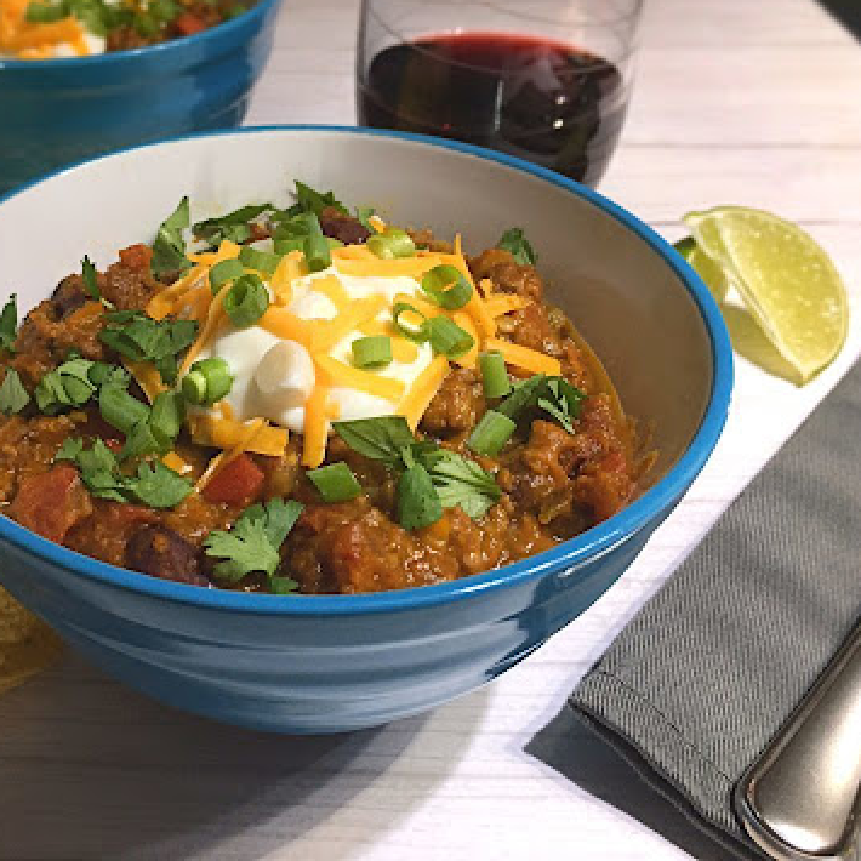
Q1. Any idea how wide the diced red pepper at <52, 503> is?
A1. Around 0.5 inches, I'd say.

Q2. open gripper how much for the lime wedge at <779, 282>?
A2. That'd be about 0.9 inches.

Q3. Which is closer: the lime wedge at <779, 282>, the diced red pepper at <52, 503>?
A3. The diced red pepper sits closer.

